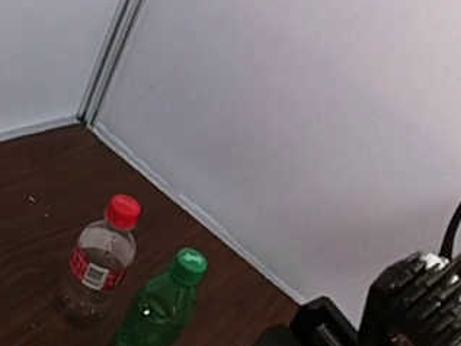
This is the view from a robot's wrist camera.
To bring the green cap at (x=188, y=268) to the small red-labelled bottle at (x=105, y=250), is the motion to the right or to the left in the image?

Left.

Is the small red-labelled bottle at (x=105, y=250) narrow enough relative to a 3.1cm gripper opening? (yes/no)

No.

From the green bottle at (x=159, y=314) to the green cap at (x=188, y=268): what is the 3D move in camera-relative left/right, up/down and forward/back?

Right 2.7cm, up 4.9cm, back 2.3cm.

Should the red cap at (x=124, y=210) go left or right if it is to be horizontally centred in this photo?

Right.

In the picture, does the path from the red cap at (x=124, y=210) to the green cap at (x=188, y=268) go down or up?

Down.

